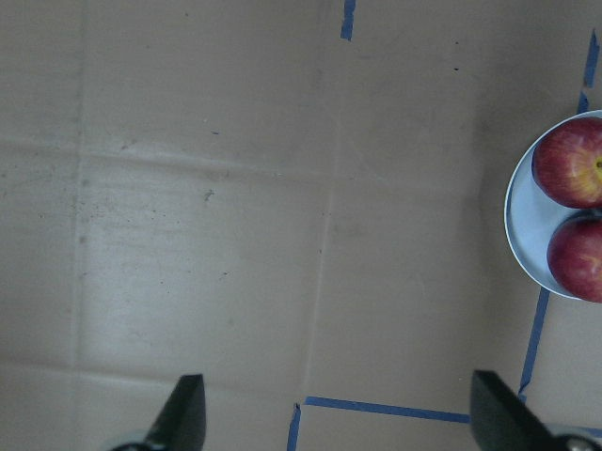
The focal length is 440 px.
The gripper, to aim squarely at the paler apple @ (567, 157), must move in the image up.
I need to move sideways to line up with the paler apple @ (567, 157), and the move is 20.5 cm to the right.
Ignoring sideways offset, the paler apple @ (567, 157) is ahead of the fingertips along the approach axis by 21.0 cm.
